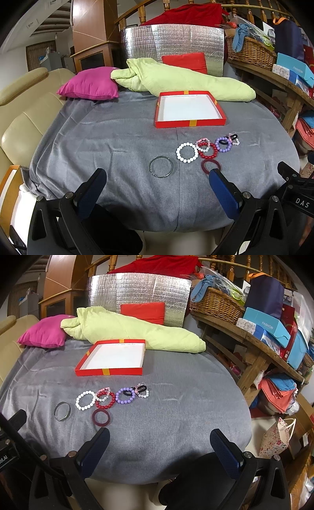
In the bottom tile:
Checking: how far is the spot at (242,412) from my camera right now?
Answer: About 374 millimeters.
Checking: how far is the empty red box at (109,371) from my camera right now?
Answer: About 386 millimeters.
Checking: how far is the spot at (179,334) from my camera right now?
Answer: About 588 millimeters.
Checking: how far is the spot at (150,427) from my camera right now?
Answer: About 283 millimeters.
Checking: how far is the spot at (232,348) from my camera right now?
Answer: About 828 millimeters.
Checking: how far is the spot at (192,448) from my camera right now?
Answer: About 272 millimeters.
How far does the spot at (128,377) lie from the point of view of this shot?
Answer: Roughly 396 millimeters.
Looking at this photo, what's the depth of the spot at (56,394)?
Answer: Close to 292 millimeters.
